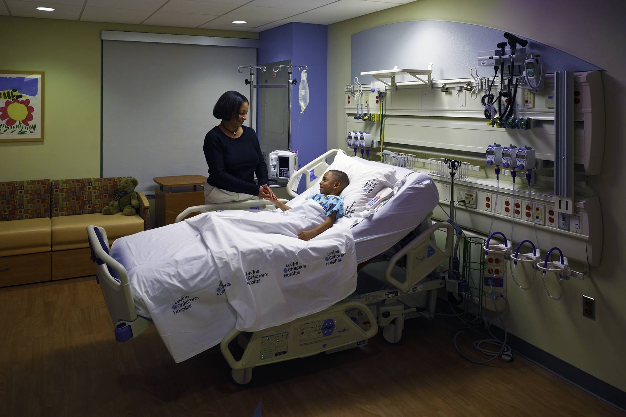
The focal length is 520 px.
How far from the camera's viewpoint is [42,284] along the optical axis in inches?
174

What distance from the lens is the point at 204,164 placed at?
585cm

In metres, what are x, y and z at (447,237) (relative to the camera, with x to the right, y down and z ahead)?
(0.85, 0.18, 3.26)

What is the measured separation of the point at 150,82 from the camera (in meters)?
5.45

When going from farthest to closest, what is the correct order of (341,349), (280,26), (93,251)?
(280,26)
(341,349)
(93,251)

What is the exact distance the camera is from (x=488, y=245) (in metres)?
3.07

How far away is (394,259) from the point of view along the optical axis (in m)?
2.97

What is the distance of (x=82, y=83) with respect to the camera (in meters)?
5.11

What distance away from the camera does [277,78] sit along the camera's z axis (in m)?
5.35

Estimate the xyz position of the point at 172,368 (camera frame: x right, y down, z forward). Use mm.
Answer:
(-822, 934, 3006)

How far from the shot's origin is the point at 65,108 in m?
5.05

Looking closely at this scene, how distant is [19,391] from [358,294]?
1.95m

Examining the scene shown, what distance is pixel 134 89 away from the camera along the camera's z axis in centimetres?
538

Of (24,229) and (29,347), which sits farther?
(24,229)

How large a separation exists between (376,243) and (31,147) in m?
3.77

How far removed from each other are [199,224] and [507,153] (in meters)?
1.79

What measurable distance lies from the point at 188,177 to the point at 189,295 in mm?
3265

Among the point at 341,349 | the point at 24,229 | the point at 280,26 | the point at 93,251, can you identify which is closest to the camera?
the point at 93,251

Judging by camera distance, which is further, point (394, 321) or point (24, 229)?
point (24, 229)

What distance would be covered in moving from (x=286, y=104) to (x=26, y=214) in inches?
106

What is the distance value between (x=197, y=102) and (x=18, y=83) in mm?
1719

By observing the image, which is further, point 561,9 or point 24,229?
point 24,229

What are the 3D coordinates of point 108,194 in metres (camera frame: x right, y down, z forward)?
(-2.03, -0.14, 5.11)
